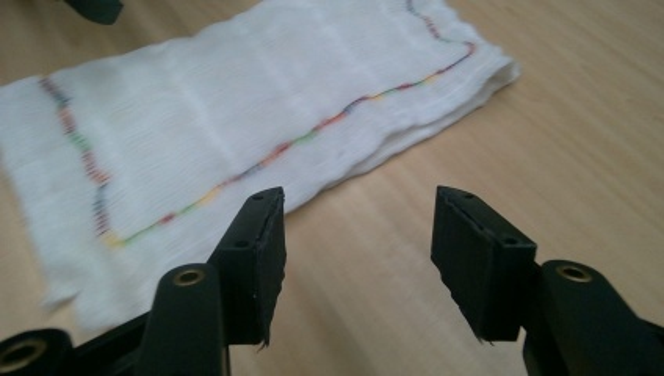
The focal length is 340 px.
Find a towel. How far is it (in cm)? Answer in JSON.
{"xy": [282, 99], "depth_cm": 20.2}
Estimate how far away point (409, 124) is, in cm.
20.4
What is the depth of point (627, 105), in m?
0.23
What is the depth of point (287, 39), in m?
0.23
